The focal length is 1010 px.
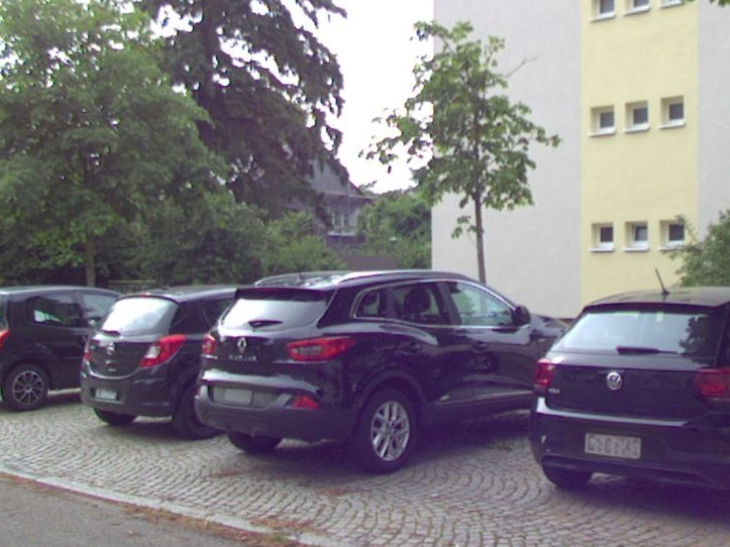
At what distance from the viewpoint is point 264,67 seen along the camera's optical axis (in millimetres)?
48021

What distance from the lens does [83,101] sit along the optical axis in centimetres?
1973

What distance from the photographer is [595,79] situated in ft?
80.2

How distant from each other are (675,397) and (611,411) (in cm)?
53

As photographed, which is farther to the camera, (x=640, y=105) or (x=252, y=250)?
(x=252, y=250)

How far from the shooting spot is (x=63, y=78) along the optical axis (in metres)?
19.9

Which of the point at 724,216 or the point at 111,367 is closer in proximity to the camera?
the point at 111,367

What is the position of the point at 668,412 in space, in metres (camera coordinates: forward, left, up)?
(6.32, -1.92, -0.85)

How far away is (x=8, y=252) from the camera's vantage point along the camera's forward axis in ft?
116

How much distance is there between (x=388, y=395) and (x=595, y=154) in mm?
17510

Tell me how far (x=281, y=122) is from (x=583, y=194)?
2104 centimetres

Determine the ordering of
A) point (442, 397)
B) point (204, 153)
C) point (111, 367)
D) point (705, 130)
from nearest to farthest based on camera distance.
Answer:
point (442, 397) → point (111, 367) → point (204, 153) → point (705, 130)

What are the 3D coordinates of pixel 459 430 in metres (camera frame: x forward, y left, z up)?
(10.02, -0.95, -1.51)

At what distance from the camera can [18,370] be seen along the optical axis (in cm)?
1205

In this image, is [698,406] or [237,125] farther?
[237,125]

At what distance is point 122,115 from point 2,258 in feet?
55.2

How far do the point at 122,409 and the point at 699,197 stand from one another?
16.3 meters

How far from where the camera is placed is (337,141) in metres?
47.6

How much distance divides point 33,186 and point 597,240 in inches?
516

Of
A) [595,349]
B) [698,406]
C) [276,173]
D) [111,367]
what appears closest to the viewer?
[698,406]

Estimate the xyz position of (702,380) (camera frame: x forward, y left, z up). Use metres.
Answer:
(6.01, -2.03, -0.63)

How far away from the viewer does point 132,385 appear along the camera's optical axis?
9.94 m

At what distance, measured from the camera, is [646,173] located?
76.9 ft
